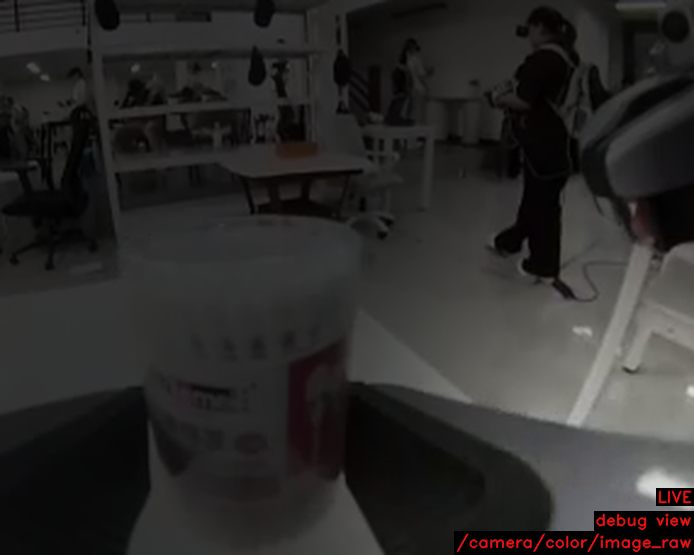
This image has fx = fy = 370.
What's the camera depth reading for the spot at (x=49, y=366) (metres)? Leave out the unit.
0.31
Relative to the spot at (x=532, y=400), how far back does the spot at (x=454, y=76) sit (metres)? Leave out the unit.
4.19
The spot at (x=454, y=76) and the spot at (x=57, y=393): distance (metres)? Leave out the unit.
6.69
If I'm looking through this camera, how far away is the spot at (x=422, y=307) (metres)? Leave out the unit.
2.00
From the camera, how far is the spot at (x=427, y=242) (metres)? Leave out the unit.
2.80
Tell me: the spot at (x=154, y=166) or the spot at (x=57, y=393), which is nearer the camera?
spot at (x=57, y=393)
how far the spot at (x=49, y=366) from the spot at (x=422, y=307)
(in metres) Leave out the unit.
1.83
